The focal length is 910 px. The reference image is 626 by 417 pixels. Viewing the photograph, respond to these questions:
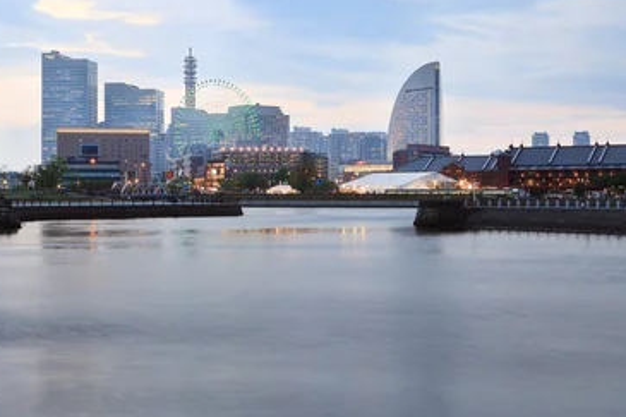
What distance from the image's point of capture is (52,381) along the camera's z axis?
23630 mm

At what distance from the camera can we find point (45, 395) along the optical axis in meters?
22.1

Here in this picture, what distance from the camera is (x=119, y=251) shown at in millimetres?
68498

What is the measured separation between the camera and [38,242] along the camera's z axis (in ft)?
256

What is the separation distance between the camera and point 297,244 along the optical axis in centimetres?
7880

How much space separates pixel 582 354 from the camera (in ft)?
90.8

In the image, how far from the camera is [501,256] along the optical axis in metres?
64.8
